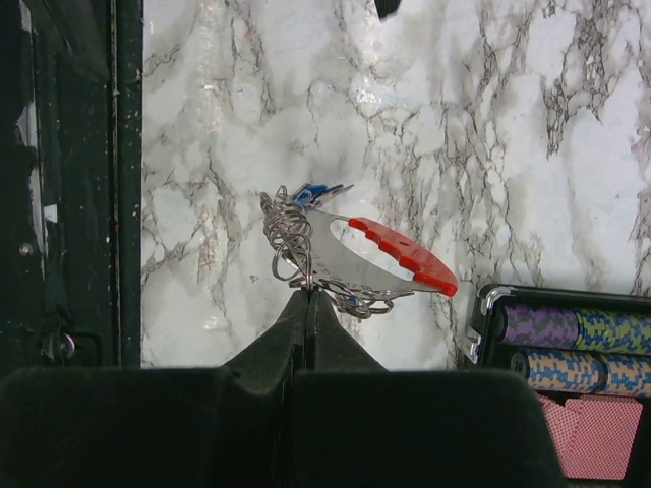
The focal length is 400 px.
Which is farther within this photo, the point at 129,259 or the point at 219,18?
the point at 129,259

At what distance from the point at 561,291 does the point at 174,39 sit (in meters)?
0.419

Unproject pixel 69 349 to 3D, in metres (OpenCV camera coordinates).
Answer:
(-0.254, 0.101, 0.388)

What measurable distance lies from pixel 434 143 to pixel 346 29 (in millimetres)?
127

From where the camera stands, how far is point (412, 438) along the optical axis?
30mm

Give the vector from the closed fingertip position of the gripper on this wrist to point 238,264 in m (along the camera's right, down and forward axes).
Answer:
(-0.079, -0.002, 0.232)

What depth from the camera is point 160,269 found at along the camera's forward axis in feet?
1.246

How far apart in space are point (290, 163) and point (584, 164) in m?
0.278

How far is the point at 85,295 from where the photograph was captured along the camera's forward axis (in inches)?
15.04

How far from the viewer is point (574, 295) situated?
36.4 cm

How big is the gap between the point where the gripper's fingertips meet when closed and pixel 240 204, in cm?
24.1

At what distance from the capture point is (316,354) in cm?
8.6

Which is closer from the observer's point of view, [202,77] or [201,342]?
[202,77]

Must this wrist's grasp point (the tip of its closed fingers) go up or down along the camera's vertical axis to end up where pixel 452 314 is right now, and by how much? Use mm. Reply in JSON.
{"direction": "down", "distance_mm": 49}

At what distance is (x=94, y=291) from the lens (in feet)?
1.253

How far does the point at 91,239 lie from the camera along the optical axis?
0.373 meters

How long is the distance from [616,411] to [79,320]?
540 mm

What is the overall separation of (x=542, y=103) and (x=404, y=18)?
14.8 centimetres

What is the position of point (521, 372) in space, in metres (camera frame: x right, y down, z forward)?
(0.182, 0.119, 0.374)

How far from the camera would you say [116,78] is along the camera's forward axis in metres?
0.352

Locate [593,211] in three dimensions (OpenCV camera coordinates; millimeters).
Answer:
(258, -33, 384)

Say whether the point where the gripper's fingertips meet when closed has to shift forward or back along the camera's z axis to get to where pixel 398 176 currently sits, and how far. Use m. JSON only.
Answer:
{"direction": "forward", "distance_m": 0.222}

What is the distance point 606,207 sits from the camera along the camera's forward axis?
0.384 metres

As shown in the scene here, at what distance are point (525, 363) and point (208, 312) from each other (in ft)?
1.000

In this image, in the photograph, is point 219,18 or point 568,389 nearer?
point 219,18
